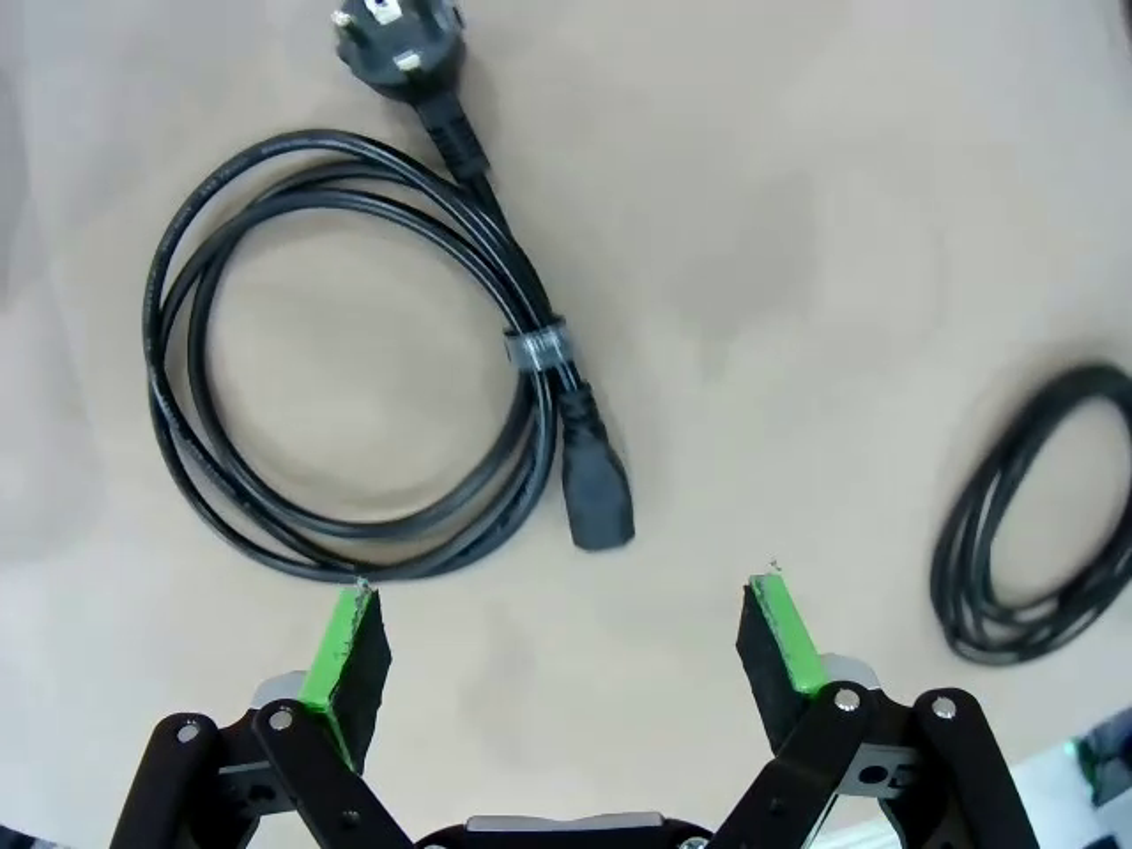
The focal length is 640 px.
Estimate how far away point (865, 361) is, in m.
0.217
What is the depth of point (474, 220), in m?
0.185
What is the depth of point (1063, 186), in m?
0.193
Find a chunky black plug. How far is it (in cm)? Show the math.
Pixel: (595, 481)
Opposite edges: (563, 472), (620, 462)
Span in pixels = √((620 − 563)² + (472 − 462)²) = 58 px
True span ≈ 1.9 cm
Distance = focal length × true span ÷ span in pixels = 640 × 1.9 ÷ 58 = 21.0 cm
